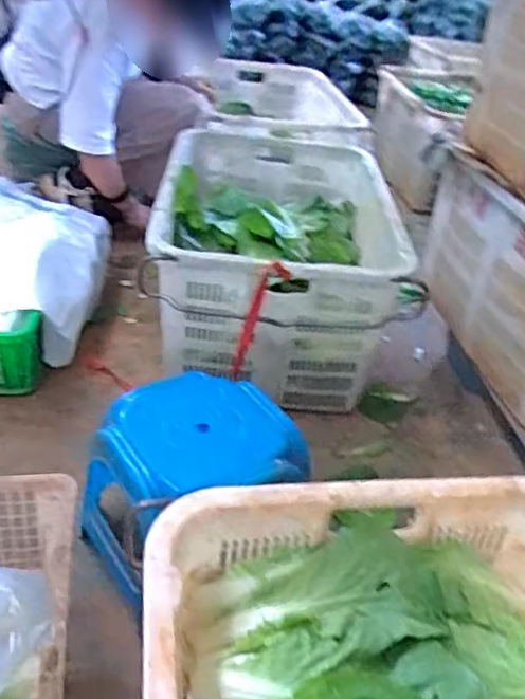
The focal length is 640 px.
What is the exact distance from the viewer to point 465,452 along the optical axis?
1230 mm

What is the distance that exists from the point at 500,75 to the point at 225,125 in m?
0.737

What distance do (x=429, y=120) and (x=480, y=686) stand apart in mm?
1760

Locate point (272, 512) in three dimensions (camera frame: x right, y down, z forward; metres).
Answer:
(0.010, 0.164, 0.641)

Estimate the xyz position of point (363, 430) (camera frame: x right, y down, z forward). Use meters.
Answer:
(0.200, 0.161, 1.258)

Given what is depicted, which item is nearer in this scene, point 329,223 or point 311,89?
point 329,223

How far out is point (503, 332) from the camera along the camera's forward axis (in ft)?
3.724

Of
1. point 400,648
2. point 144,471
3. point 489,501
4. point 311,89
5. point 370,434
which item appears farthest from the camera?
point 311,89

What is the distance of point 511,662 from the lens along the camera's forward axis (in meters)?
0.571

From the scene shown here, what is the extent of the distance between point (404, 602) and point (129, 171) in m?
1.385

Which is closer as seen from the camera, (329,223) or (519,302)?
(519,302)

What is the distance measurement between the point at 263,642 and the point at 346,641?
0.076 m

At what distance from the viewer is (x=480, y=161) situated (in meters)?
1.195

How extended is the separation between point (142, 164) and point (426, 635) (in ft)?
4.595

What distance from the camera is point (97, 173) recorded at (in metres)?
1.595

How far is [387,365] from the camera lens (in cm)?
150.7

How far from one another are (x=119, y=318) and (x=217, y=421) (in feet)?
2.199

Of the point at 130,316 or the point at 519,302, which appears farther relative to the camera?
the point at 130,316

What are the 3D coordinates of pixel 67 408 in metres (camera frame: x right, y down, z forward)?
(-0.366, 0.111, 1.213)

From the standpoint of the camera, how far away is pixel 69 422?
1.161 m

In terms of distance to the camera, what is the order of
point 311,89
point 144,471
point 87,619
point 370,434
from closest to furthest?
point 144,471 < point 87,619 < point 370,434 < point 311,89

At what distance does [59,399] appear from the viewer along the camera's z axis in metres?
1.248

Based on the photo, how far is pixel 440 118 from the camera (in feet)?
6.304
